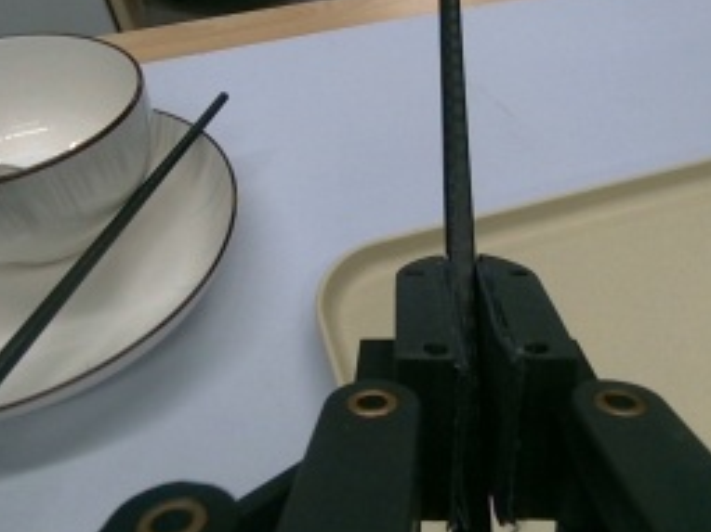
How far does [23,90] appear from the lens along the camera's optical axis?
290mm

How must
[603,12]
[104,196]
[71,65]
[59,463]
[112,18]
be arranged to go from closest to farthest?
[59,463] → [104,196] → [71,65] → [603,12] → [112,18]

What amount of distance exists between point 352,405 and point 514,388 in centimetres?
2.0

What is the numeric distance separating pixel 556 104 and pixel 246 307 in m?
0.22

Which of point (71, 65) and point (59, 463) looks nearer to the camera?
point (59, 463)

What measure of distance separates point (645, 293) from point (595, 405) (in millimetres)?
209

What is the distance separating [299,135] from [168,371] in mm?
159

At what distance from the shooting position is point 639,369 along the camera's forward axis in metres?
0.23

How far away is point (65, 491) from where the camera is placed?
8.38 inches

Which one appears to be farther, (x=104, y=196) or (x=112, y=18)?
(x=112, y=18)

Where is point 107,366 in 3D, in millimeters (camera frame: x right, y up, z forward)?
(-84, -34, 211)

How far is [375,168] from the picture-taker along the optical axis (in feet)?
1.05

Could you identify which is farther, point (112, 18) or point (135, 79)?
point (112, 18)

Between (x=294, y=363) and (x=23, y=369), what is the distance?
0.338ft

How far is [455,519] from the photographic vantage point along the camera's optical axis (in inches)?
3.07

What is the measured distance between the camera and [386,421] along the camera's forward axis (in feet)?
0.21

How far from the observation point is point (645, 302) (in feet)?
0.81

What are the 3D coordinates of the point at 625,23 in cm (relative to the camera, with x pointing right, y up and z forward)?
(19.0, 17.1, 41.3)

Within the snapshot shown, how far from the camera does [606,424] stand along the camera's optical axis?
0.204 feet

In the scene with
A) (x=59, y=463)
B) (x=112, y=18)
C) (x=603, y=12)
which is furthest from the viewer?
(x=112, y=18)

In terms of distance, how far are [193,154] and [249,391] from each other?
0.13 m

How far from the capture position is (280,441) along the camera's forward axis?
0.22 meters

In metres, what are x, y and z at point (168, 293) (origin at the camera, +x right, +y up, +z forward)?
(-0.078, -0.012, 0.259)
